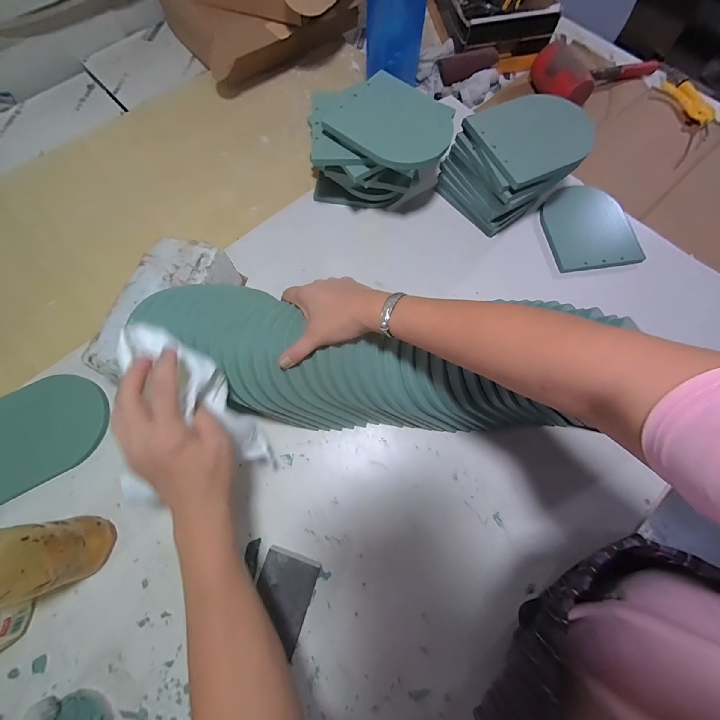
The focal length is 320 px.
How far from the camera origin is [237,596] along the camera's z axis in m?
0.268

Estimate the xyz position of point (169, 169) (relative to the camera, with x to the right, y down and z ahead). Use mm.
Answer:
(-381, -381, 633)

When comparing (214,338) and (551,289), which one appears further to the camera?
(551,289)

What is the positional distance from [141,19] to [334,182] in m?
0.725

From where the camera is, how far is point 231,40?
1.988 ft

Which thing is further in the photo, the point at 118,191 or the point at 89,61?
the point at 89,61

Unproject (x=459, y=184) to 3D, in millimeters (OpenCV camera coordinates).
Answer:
(178, -313, 565)

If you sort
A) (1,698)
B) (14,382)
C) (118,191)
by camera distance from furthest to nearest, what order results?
(118,191) → (14,382) → (1,698)

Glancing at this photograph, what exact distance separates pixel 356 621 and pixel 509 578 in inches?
8.11

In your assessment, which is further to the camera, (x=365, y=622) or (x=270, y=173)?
(x=270, y=173)

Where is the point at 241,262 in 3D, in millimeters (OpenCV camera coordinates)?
(-211, -173, 564)

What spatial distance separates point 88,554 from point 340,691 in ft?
1.128

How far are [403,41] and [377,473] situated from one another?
76.2 centimetres

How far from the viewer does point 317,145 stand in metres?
0.498

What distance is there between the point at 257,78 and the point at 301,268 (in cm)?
52.2

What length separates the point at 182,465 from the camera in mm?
263

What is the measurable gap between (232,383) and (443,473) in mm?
311

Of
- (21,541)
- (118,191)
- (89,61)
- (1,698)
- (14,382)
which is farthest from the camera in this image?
(89,61)

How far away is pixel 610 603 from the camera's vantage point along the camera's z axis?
22.6 cm

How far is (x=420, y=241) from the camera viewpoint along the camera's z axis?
58.7cm

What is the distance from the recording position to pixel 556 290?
0.579 meters

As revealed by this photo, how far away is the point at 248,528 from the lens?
0.431m

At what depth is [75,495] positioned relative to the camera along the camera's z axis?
0.444 m
